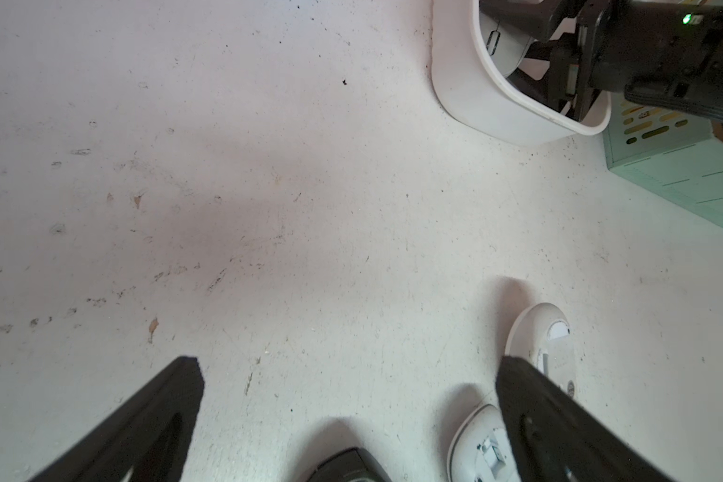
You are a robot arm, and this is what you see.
What left-right shift would put the TCP in line with the white mouse at (x=504, y=51), in centimeters? Leave out the unit. Use signs: + is right.
Answer:
14.3
Would the jaws have to travel up or down in the wrist-cam image to be aimed directly at the white mouse at (x=504, y=51)?
Answer:
up
What's the remaining forward stroke to the white mouse at (x=504, y=51), in centimeters? Leave out the unit.
Answer:
25.0
